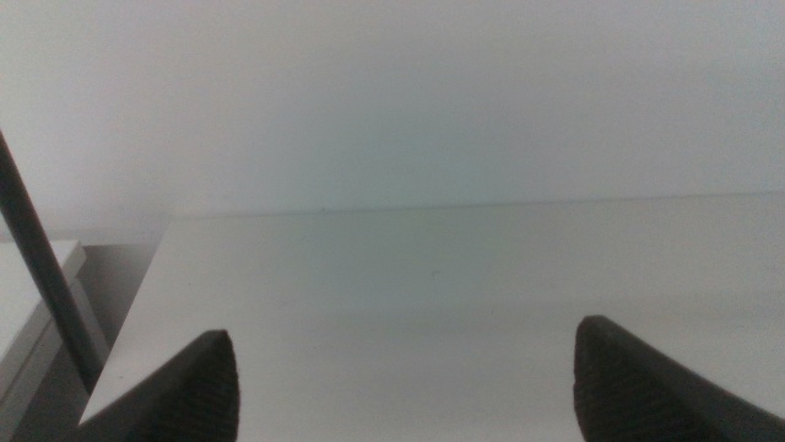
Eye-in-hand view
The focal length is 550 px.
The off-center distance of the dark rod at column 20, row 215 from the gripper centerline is 0.273 m left.
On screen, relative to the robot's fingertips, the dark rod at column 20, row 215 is higher.
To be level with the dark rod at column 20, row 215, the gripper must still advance 0.279 m.
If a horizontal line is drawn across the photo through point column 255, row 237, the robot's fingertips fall below it.
